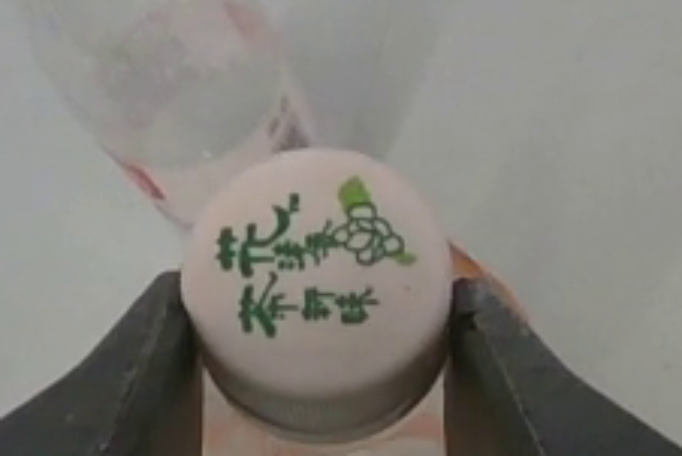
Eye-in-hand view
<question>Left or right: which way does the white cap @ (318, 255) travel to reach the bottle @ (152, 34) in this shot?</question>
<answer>Left</answer>
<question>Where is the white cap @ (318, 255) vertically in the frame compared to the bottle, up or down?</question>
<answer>Down</answer>
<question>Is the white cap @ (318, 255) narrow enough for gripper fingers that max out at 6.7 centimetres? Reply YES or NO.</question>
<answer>YES</answer>
